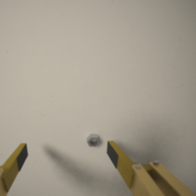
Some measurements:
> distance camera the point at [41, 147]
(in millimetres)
143 mm.
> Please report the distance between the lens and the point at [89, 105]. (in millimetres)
132 mm.
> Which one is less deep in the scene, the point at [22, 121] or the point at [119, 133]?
The point at [22, 121].
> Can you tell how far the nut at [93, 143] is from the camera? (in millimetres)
145 mm.
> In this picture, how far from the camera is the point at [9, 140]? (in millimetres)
134 mm.
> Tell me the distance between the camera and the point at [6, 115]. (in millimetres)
123 mm.
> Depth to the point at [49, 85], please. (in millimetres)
119 mm.
